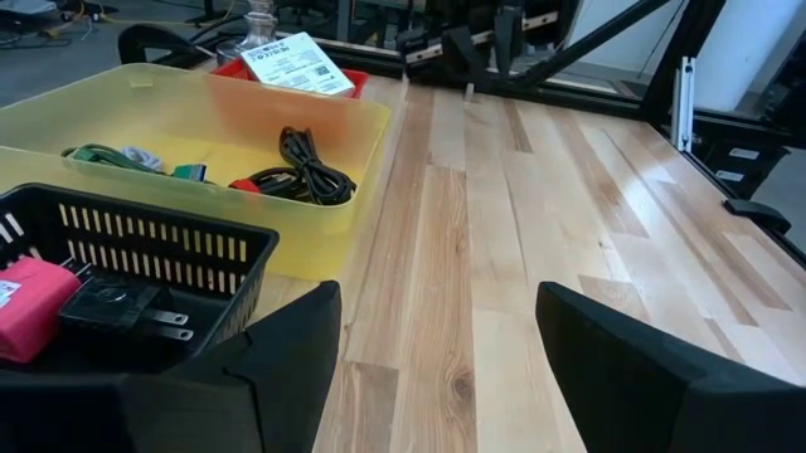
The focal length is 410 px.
Q1. whats the distance to the black basket located at x=192, y=253 from the gripper fingers
Report lengths in mm.
A1. about 190 mm

